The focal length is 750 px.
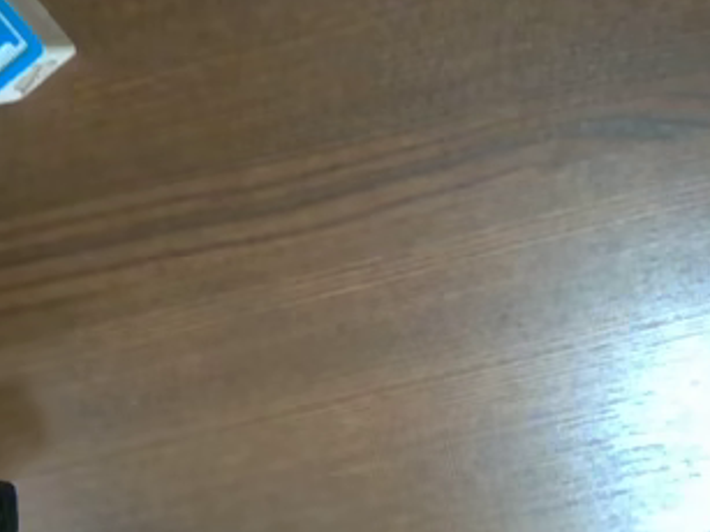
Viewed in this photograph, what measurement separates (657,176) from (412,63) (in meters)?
0.104

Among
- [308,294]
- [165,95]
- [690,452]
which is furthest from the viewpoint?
[690,452]

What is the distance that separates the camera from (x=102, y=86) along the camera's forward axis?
0.269 meters

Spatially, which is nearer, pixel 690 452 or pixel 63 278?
pixel 63 278

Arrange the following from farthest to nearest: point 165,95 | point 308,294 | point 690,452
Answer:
point 690,452, point 308,294, point 165,95

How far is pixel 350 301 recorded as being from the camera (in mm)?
295

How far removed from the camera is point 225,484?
1.037 feet

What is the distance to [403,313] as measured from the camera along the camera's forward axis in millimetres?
297

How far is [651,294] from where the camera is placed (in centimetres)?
29.9

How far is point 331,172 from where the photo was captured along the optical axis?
280 mm

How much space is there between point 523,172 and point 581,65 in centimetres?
4.4

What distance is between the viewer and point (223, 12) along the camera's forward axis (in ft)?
0.863

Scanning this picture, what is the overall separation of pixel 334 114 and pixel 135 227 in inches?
3.40

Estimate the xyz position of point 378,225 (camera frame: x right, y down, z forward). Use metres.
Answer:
(0.009, -0.016, 0.287)

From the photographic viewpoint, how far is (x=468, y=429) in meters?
0.313

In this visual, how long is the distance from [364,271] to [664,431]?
14.5 centimetres

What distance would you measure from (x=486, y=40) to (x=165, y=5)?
11.6 centimetres

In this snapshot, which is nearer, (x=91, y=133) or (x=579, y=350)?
(x=91, y=133)

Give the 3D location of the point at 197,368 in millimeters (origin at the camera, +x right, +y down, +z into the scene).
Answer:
(-62, 40, 301)

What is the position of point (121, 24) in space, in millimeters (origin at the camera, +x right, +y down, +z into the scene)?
(-83, -86, 263)

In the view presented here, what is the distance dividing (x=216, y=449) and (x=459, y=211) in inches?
5.44

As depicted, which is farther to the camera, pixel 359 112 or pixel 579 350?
pixel 579 350

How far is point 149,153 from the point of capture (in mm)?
276
